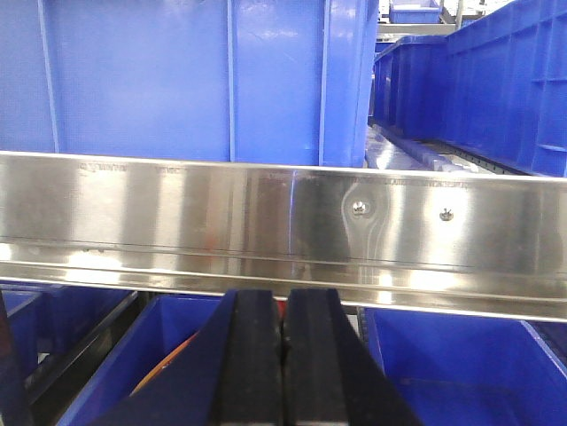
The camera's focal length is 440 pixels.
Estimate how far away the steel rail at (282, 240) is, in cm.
31.5
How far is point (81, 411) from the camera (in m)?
0.644
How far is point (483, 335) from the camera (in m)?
0.856
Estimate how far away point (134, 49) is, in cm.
31.0
